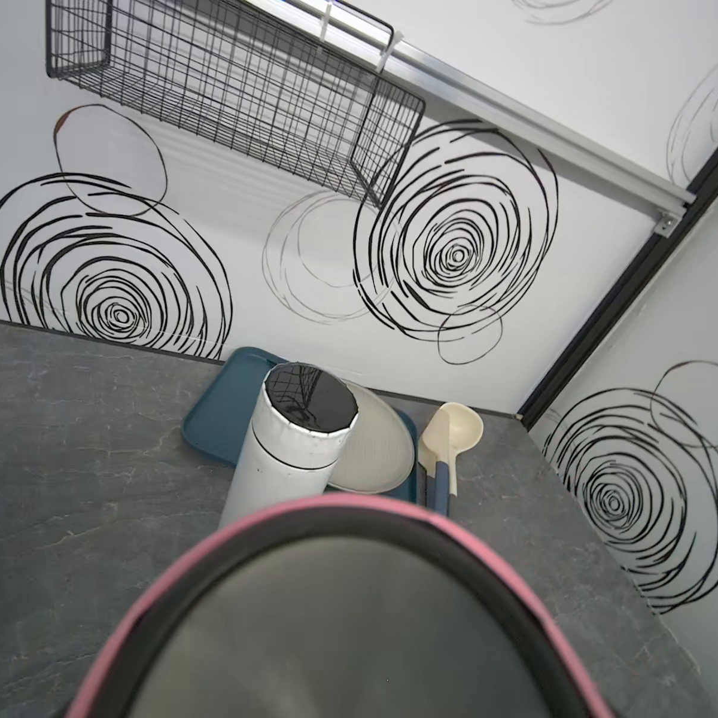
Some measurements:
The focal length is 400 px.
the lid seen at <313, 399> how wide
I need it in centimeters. The lid seen at <313, 399> has a width of 6.0 centimeters.
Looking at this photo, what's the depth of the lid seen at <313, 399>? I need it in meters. The distance between the lens and the lid seen at <313, 399> is 0.251 meters.
